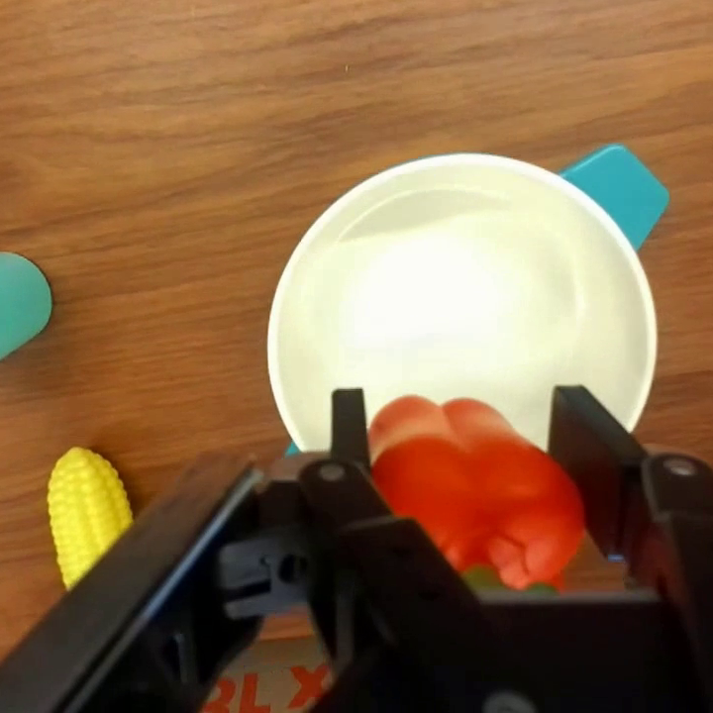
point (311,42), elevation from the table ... 0.0 centimetres.
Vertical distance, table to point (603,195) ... 5.6 centimetres.
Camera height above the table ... 29.2 centimetres.
